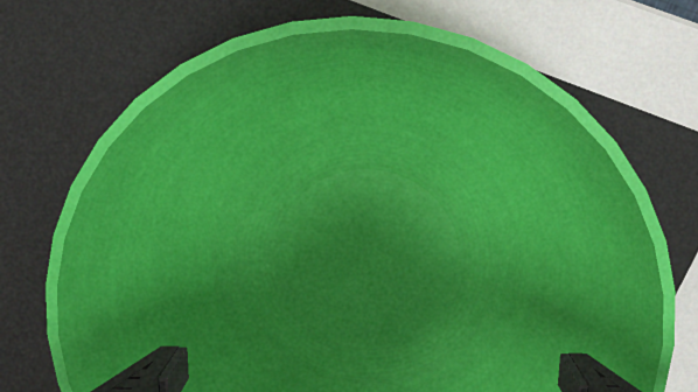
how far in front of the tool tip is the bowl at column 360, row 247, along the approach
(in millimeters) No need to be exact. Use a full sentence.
Moving straight along its axis, the tool tip reaches the level of the bowl after 70 mm.
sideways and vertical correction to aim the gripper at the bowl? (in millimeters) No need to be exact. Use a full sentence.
Relative to where the gripper currently aims, the bowl lies 5 mm left and 8 mm up.
